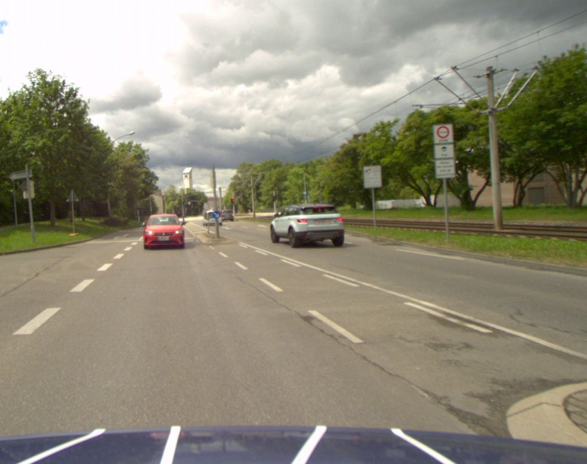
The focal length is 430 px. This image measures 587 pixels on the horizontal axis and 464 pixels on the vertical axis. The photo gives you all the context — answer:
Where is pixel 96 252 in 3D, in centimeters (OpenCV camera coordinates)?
(-835, 91, 1677)

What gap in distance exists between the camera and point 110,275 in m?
10.6

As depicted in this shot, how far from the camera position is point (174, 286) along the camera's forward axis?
30.4 feet

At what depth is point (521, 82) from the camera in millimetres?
27651

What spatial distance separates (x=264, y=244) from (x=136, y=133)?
2880 centimetres

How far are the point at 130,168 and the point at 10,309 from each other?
4058 centimetres

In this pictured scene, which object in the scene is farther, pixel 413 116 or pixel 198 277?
pixel 413 116

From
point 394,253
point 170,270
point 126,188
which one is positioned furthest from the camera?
point 126,188

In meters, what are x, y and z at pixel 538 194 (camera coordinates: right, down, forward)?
(24.58, -4.16, 54.77)

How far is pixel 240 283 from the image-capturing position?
971cm

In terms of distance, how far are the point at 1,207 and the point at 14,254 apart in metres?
20.8

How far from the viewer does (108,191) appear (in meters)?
38.4

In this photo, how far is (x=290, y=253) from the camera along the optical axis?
15.7 meters

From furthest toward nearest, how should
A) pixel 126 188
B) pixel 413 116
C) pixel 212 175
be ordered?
pixel 126 188, pixel 413 116, pixel 212 175

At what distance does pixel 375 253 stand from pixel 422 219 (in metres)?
20.6

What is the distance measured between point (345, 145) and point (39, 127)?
103 ft

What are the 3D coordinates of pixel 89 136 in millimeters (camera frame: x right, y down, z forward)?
(-15124, -7003, 28804)

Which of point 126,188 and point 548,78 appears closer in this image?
point 548,78

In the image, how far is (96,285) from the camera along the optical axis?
9.21 m

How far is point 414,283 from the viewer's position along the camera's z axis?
9.85 metres

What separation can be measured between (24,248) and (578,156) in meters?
27.8

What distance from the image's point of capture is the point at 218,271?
37.1 ft

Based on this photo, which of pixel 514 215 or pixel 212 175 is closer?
pixel 212 175
